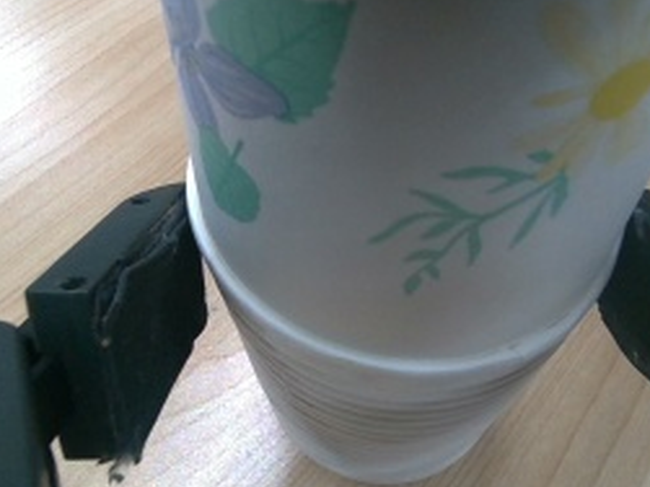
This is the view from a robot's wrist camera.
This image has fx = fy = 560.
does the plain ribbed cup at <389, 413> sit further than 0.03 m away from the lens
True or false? true
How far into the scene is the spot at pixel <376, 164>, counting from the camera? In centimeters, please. 4.5 cm
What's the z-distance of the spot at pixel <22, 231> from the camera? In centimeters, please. 20.7 cm
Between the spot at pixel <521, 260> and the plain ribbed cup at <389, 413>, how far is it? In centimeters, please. 3.7 cm
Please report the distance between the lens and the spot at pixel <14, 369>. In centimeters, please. 6.6 cm
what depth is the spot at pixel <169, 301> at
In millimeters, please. 90 mm
